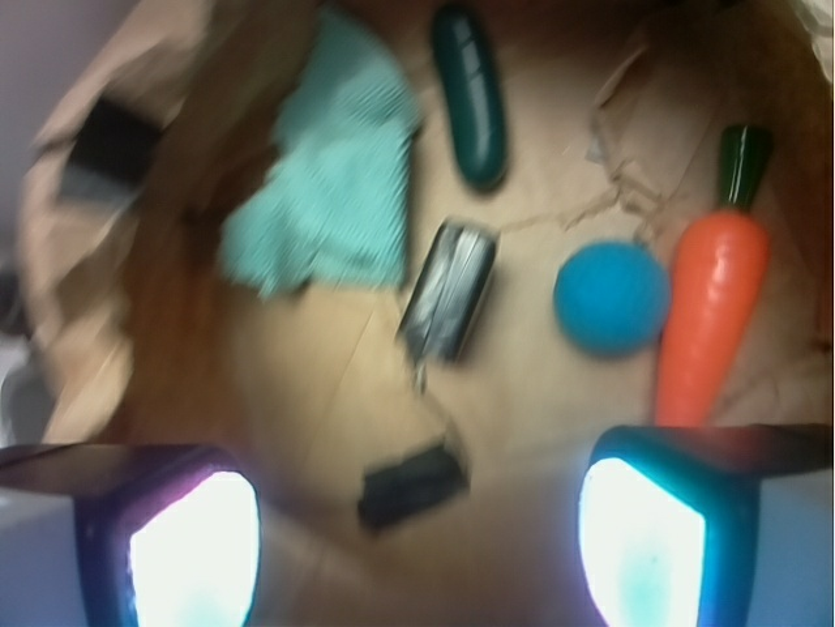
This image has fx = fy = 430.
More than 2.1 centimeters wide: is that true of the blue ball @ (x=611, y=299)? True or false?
true
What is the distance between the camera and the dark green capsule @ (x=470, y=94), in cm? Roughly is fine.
17 centimeters
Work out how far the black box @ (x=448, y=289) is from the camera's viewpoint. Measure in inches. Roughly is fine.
6 inches
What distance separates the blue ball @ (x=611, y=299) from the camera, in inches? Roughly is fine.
5 inches
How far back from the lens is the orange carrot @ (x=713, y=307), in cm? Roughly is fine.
14 centimeters
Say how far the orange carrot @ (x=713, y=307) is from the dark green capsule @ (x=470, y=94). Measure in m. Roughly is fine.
0.12 meters
